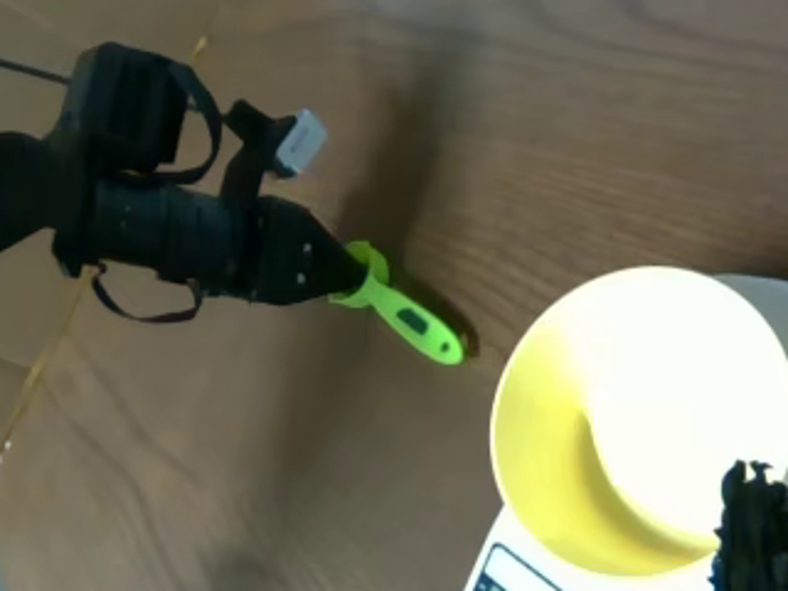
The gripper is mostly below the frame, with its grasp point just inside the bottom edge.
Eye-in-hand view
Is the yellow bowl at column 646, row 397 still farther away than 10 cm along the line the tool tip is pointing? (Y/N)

Y.

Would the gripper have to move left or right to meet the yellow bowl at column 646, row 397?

Right.

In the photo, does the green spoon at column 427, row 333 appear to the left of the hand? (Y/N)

N.

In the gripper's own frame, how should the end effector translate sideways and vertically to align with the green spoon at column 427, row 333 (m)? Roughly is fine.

Right by 0.08 m, down by 0.16 m.

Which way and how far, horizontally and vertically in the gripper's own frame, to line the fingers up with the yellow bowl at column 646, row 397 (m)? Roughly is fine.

Right by 0.15 m, down by 0.11 m.

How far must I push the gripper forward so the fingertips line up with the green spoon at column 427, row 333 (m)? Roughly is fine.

Approximately 0.37 m.

